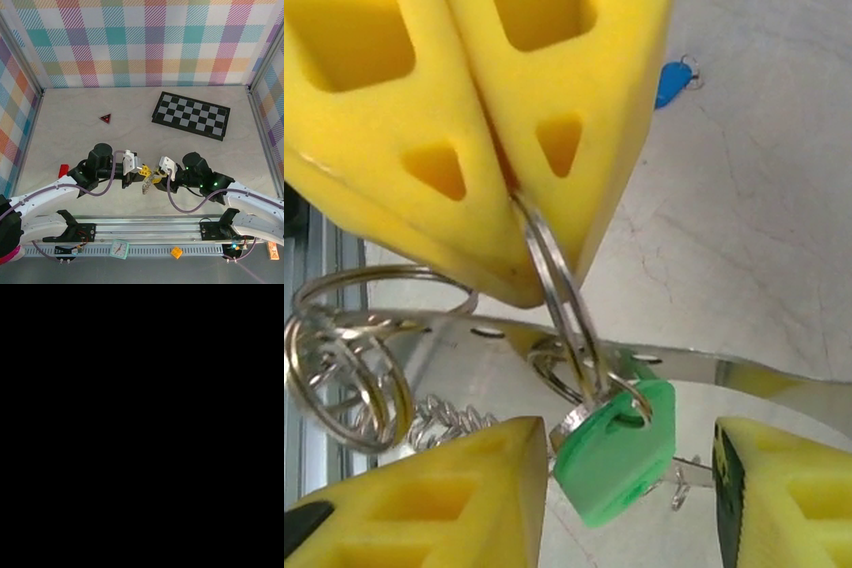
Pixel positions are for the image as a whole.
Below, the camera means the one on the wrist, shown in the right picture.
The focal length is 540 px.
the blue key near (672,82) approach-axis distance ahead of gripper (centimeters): 31.7
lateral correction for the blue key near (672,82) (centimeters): 3.2 right
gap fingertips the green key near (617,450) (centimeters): 0.8
